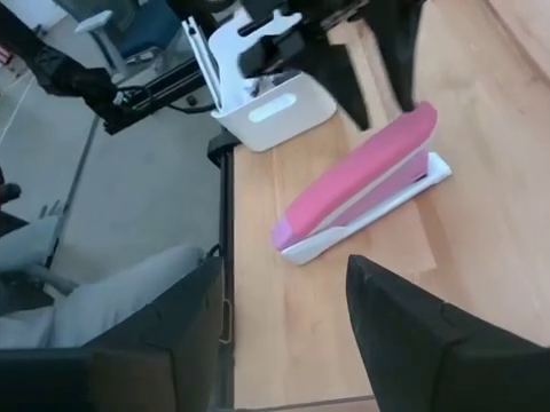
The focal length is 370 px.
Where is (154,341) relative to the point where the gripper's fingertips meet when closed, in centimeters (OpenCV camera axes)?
(-2.3, 0.2, -5.2)

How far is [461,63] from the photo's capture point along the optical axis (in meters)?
0.404

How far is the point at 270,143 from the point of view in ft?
1.536

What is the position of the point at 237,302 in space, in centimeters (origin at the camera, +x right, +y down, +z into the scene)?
(-3.9, 10.0, 38.4)

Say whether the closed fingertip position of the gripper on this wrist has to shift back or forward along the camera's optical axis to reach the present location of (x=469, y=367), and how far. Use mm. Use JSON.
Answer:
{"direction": "back", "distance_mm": 53}

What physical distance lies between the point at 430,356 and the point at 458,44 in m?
0.441

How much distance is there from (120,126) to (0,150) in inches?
152.55

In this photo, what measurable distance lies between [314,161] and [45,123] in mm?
3764

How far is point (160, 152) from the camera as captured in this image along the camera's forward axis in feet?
7.075

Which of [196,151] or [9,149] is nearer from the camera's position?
[196,151]

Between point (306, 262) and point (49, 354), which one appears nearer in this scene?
point (49, 354)

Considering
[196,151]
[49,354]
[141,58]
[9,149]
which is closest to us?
[49,354]

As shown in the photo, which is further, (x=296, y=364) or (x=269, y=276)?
(x=269, y=276)

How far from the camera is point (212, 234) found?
455mm

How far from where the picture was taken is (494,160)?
0.334 m

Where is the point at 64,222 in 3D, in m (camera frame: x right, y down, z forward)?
(-1.356, 0.107, 2.305)

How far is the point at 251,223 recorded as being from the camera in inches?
16.94

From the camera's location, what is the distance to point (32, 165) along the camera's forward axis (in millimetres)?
3029

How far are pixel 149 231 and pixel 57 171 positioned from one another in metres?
1.427

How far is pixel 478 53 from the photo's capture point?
1.312 feet

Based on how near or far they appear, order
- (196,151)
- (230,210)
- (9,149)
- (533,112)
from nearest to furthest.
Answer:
(533,112), (230,210), (196,151), (9,149)

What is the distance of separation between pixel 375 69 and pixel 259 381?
0.375 metres

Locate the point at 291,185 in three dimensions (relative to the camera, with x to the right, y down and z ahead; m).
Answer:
(0.018, -0.023, 0.430)

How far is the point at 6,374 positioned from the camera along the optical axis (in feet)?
0.109

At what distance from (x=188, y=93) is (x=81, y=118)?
9.266 feet

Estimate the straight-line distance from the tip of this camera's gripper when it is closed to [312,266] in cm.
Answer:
26.1

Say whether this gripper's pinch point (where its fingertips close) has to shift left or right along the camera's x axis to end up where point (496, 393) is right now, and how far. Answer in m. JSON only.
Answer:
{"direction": "right", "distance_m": 0.026}
